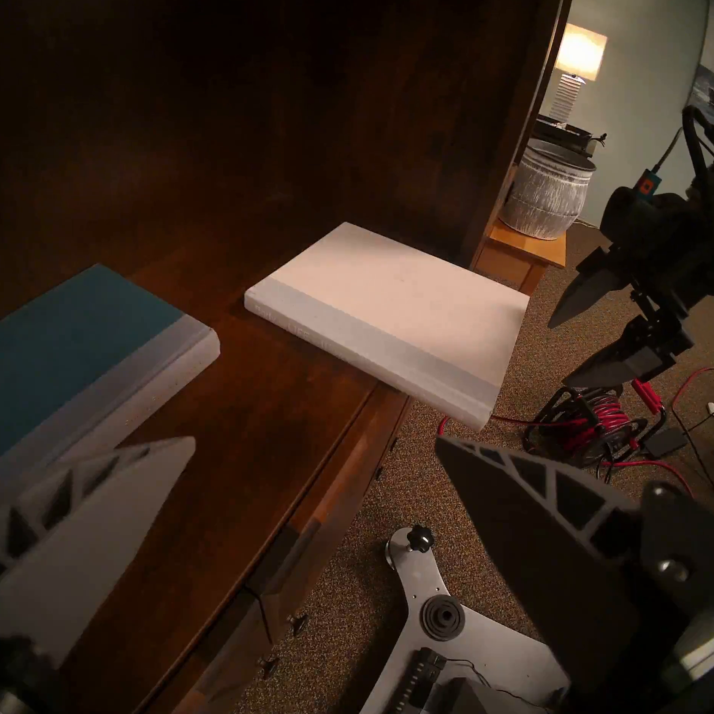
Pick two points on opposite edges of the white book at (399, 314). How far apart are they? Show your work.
Real size: about 23.5 cm
Edge pixels: (287, 262), (507, 364)
Size in the image = sqrt((507 - 287)^2 + (364 - 262)^2) = 242 px
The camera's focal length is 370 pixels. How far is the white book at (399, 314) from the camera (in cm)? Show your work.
Distance = focal length * real size / size in the image = 370 * 23.5 / 242 = 35.9 cm
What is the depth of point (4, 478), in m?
0.19
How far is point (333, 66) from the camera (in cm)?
40.9
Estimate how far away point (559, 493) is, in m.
0.07
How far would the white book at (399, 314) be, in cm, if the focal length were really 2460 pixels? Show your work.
Distance = focal length * real size / size in the image = 2460 * 23.5 / 242 = 238.9 cm
